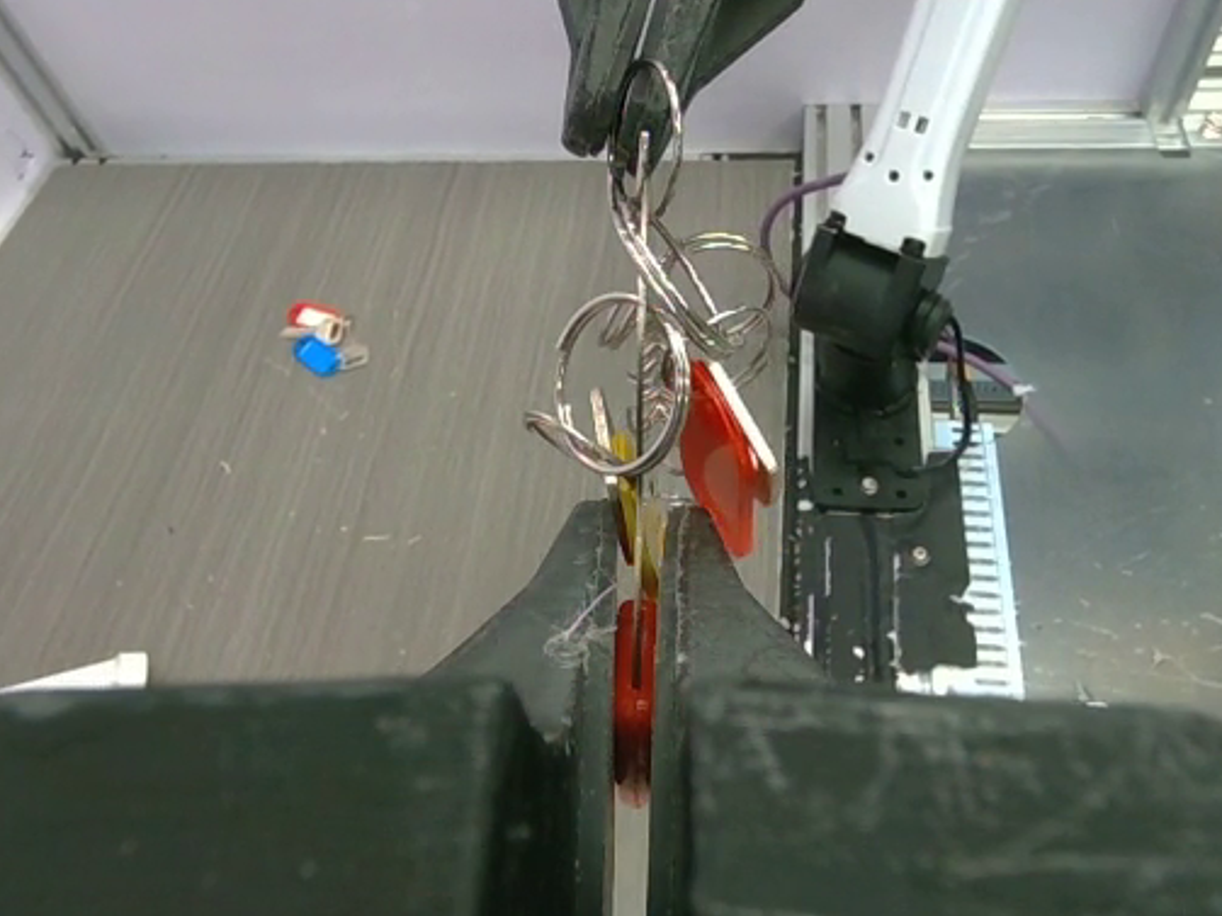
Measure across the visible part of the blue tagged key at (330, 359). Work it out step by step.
Physical size ≈ 5.2 cm
Opposite edges: (295, 352), (360, 365)
Size in the image = √((360 - 295)² + (365 - 352)²) = 66 px
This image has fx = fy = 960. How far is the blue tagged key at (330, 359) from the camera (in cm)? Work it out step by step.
Depth = focal length · physical size / size in the image = 960 · 5.2 / 66 = 75.6 cm
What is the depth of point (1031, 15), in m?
0.744
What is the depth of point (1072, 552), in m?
0.572
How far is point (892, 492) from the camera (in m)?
0.601
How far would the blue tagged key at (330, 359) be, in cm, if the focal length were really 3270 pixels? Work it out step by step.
Depth = focal length · physical size / size in the image = 3270 · 5.2 / 66 = 257.6 cm
